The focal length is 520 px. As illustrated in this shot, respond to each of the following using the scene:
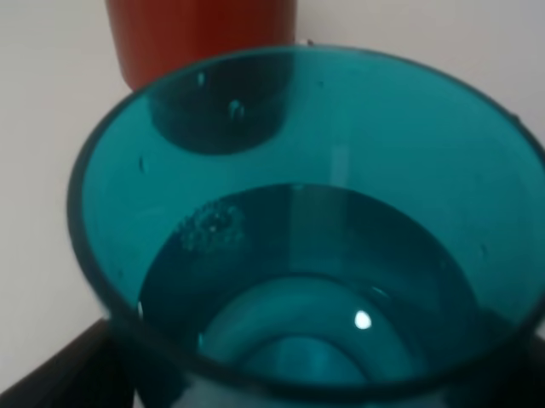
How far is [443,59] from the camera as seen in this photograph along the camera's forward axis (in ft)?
0.839

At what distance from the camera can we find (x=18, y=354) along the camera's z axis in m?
0.158

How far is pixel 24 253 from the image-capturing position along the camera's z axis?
0.181 metres

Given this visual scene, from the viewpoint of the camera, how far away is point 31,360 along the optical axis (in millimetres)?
157

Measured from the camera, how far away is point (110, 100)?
23.4 centimetres

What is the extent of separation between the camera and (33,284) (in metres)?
0.174

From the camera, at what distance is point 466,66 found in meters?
0.252

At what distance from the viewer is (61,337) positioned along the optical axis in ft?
0.530
